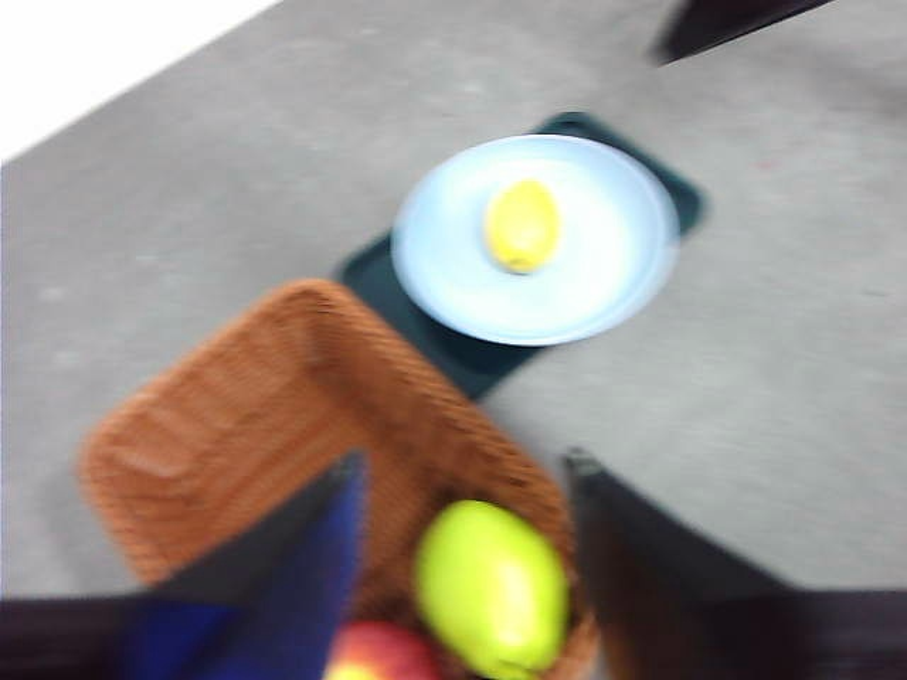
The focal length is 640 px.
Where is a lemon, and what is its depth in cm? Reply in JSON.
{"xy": [520, 218], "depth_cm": 46.2}
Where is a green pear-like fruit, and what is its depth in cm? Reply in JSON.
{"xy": [492, 588], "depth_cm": 30.8}
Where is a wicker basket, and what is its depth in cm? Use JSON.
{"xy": [306, 381], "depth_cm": 46.7}
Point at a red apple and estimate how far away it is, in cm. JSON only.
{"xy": [373, 650], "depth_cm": 30.5}
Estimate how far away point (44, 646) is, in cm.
5.2
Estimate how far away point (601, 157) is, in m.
0.526
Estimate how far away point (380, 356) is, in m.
0.412
